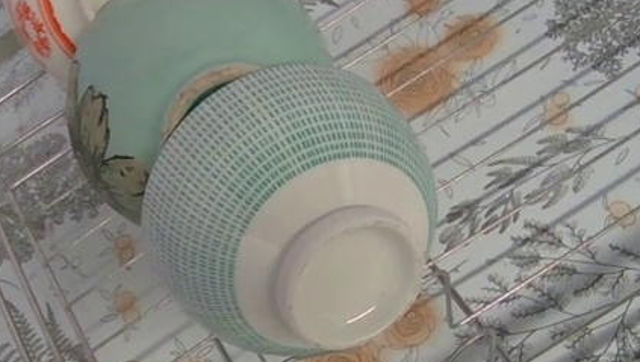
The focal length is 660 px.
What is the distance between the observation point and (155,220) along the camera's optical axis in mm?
221

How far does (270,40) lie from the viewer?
247 mm

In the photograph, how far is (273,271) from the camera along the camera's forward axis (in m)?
0.205

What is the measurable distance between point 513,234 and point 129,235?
21.3 centimetres

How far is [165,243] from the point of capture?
0.219m

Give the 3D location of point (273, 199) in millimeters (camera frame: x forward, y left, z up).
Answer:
(203, 15, -6)

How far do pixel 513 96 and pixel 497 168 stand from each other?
0.046 m

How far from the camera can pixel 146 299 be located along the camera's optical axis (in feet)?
1.187

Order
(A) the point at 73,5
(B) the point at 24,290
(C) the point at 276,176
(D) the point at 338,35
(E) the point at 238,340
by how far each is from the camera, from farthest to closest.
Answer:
(D) the point at 338,35, (B) the point at 24,290, (A) the point at 73,5, (E) the point at 238,340, (C) the point at 276,176

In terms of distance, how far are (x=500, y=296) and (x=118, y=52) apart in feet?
0.729

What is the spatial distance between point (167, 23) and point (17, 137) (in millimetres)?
228

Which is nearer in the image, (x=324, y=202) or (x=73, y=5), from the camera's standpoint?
(x=324, y=202)

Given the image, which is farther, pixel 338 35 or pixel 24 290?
pixel 338 35

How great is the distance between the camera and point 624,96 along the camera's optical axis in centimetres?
38.9

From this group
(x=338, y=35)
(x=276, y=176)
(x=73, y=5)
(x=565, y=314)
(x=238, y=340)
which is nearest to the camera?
(x=276, y=176)

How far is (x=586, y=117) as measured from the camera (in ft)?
1.267

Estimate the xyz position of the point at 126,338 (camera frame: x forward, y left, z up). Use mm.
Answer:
(353, 109, -89)

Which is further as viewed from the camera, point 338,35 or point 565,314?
point 338,35

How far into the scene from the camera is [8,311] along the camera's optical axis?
36.0 centimetres

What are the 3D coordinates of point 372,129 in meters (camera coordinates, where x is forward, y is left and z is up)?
(0.220, -0.016, 0.016)

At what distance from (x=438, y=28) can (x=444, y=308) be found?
0.171 m

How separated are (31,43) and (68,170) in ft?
0.414

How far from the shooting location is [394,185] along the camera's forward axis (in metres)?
0.218
